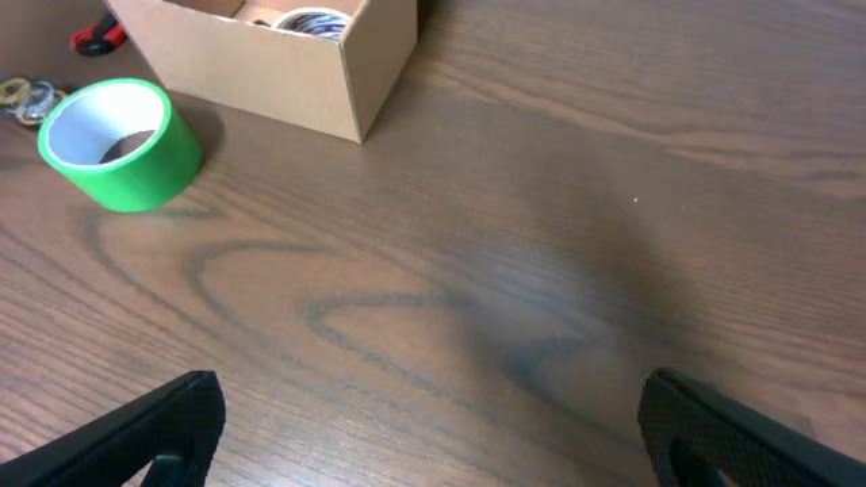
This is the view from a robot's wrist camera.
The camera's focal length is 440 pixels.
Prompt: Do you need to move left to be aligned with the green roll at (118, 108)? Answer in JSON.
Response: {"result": true}

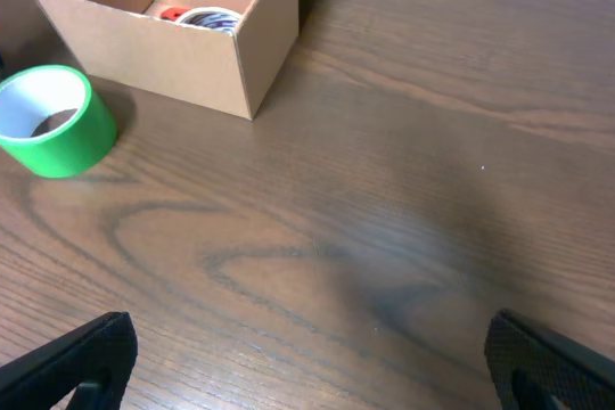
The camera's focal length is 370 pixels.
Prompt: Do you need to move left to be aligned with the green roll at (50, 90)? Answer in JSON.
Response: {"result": true}

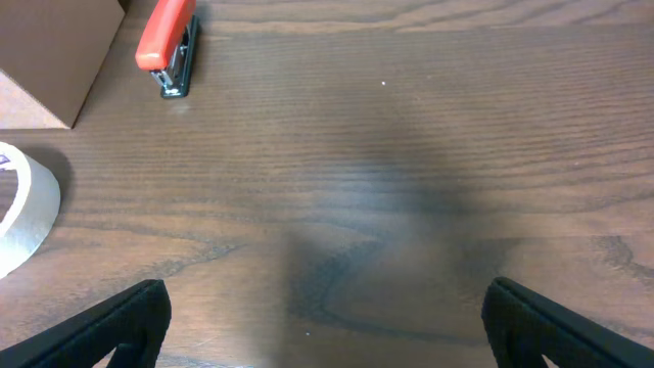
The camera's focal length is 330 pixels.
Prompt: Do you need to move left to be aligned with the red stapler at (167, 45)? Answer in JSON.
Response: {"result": true}

